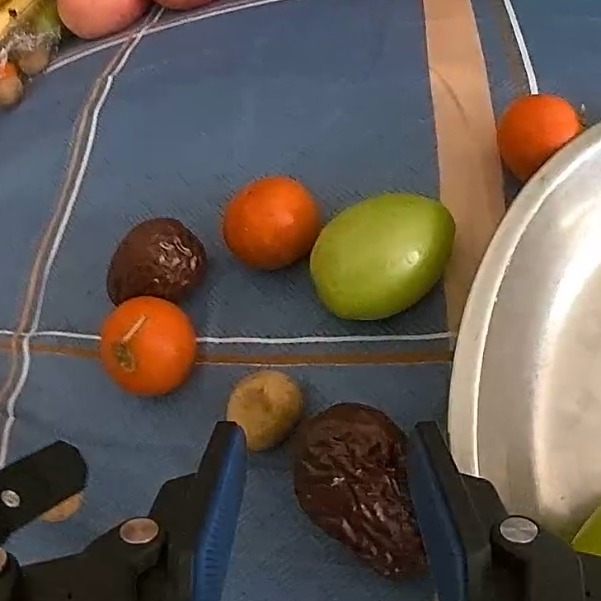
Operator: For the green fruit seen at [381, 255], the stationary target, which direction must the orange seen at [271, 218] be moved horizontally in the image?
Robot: right
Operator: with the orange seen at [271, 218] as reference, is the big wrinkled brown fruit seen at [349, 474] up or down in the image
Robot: down
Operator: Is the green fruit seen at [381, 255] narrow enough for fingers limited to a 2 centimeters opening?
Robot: no
